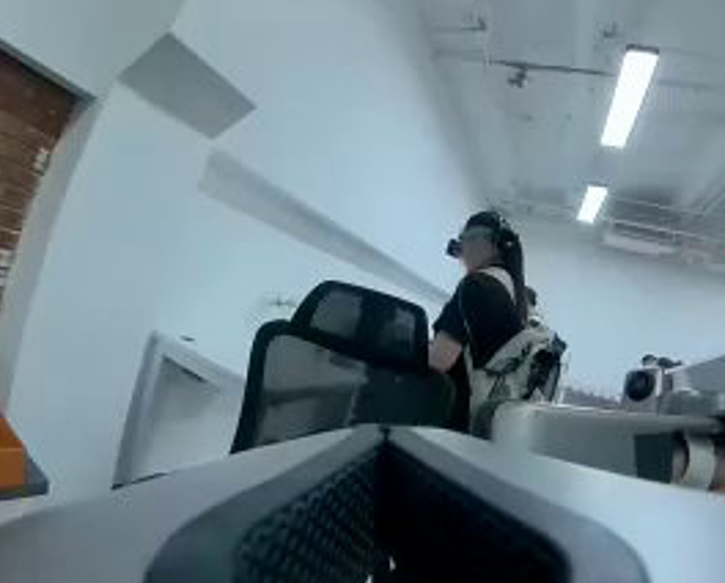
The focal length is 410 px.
Okay, the spot at pixel (23, 364) versus the spot at pixel (166, 160): which one's closer to the camera? -> The spot at pixel (23, 364).
What's the camera's distance to the spot at pixel (91, 309)? No need to be exact. -> 80 centimeters.
Report the point-to-point distance between the spot at pixel (410, 314) and the spot at pixel (91, 309). No need to be exact. -> 67 centimeters.
Find the distance between the spot at pixel (113, 180) and the camera. No need to be exact. -> 77 centimeters.
What's the z-distance of the spot at pixel (410, 314) from the camera? No need to be exact. -> 82 centimeters.
Checking: how far is the spot at pixel (122, 229) from my camera right now? No need to be exact. -> 82 centimeters.
